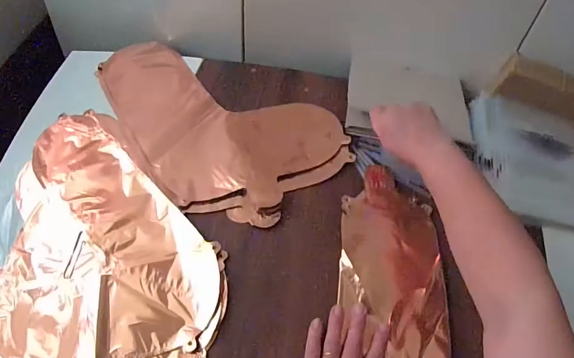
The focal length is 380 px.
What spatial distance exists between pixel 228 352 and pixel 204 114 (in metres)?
0.33

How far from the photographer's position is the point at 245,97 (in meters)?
0.56

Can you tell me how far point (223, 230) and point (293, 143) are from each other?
152 millimetres

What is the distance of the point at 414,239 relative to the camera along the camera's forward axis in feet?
1.47

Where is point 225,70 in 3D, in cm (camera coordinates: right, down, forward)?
(-10.4, -17.7, 60.1)

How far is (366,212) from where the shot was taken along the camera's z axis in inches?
18.32

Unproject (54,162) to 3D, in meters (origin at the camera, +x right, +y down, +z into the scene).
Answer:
(-0.336, -0.026, 0.475)

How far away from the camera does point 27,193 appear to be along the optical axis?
1.468 ft

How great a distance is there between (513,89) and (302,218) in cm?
39.7

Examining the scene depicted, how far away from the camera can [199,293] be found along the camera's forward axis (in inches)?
15.54

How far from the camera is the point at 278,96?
56.6 cm

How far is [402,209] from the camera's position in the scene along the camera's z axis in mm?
469

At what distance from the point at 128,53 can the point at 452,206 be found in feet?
1.85

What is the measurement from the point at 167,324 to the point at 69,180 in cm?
24.3

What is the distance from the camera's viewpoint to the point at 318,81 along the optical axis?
1.942ft

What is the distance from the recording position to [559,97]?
1.639ft

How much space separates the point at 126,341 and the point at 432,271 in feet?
1.19

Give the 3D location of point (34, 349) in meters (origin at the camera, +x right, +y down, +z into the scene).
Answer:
(-0.299, 0.187, 0.335)
